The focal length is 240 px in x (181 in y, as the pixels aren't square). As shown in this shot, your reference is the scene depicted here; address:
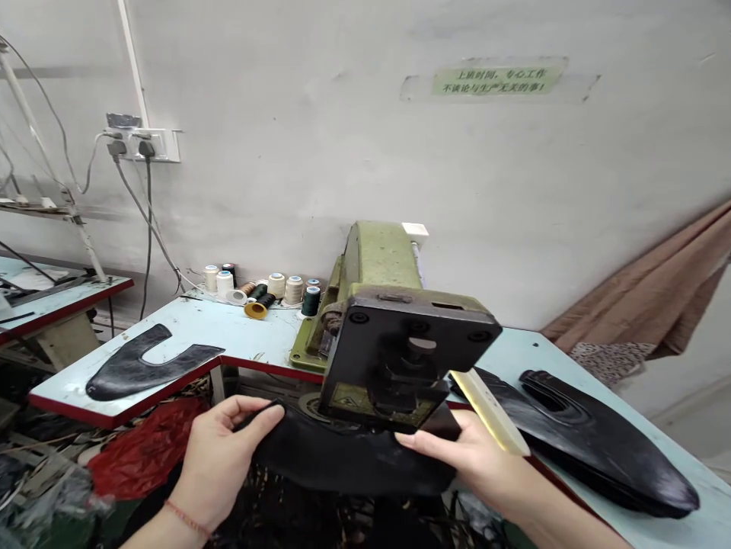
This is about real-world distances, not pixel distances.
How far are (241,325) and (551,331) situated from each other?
84.1cm

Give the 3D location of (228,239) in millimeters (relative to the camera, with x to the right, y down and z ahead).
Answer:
(-401, -142, 633)

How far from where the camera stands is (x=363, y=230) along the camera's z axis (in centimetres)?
31.9

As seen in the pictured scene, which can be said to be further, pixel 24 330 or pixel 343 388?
pixel 24 330

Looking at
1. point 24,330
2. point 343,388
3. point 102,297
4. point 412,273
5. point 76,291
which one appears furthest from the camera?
point 102,297

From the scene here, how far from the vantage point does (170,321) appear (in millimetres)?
493

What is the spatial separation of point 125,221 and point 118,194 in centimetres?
10.8

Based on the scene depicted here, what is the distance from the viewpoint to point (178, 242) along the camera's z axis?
62.4 cm

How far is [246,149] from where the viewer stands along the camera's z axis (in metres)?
0.50

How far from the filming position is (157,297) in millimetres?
699

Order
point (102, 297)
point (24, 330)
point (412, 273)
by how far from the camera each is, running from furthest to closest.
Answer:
point (102, 297) → point (24, 330) → point (412, 273)

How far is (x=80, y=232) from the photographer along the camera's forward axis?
1.489 ft

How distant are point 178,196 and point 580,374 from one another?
44.60 inches

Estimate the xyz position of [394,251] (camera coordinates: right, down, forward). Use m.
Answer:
(0.028, -0.032, 0.274)

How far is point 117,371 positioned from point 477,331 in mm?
575

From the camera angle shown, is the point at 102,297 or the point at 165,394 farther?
the point at 102,297

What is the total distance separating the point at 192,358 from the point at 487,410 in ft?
1.58

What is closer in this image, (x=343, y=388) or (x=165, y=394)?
(x=343, y=388)

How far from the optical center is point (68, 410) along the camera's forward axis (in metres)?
0.27

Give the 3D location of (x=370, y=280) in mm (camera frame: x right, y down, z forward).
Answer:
(3, 8, 223)

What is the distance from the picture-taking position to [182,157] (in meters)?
0.49

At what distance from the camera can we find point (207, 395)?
34.38 inches

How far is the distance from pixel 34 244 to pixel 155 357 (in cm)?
99.4
